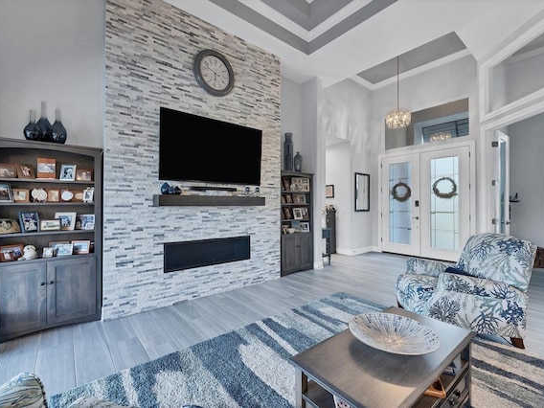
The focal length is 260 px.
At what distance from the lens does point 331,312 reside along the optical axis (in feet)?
9.74

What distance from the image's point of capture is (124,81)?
302cm

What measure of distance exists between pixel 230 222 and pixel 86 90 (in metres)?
2.36

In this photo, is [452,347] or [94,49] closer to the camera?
[452,347]

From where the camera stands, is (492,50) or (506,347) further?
(492,50)

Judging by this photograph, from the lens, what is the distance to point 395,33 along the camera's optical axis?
3.82m

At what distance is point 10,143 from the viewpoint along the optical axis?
2.37 metres

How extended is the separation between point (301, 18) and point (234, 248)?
3.67 metres

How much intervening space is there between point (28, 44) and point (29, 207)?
1669 mm

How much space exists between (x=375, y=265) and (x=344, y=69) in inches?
149

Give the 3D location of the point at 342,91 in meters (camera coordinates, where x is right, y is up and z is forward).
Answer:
(1.63, 2.61, 6.11)

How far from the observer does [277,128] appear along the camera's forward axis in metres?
4.58

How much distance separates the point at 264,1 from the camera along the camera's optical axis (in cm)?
366

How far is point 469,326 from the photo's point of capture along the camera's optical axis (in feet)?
7.52

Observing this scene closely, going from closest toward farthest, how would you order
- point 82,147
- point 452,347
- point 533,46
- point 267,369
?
point 452,347
point 267,369
point 82,147
point 533,46

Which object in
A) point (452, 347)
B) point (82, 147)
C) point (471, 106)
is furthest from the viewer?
point (471, 106)

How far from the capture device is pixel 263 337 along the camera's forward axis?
7.97ft

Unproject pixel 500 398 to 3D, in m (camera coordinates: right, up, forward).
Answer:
(1.44, -1.23, 1.66)

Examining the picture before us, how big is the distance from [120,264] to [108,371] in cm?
123

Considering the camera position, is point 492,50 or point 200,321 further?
point 492,50

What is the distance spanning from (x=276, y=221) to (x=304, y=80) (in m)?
2.96

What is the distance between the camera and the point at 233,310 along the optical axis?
3.12m

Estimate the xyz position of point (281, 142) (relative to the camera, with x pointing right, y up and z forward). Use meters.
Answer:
(0.17, 1.17, 4.99)
